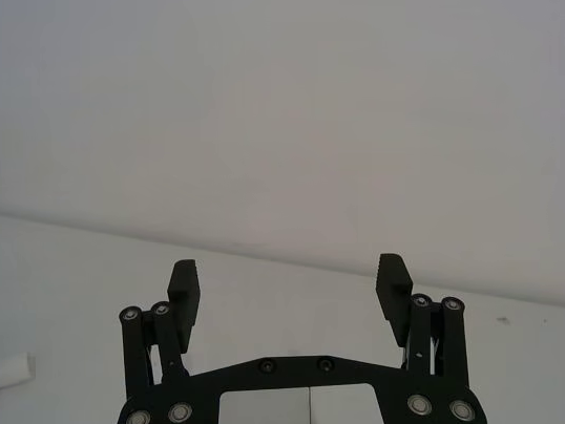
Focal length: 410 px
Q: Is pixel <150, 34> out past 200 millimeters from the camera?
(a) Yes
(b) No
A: a
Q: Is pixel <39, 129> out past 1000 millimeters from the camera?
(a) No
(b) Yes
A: a
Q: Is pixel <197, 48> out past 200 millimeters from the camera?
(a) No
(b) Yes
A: b
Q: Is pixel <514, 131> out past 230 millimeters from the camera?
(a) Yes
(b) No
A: a
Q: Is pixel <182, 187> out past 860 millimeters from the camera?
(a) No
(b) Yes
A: a
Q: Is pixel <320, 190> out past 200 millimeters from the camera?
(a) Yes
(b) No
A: a
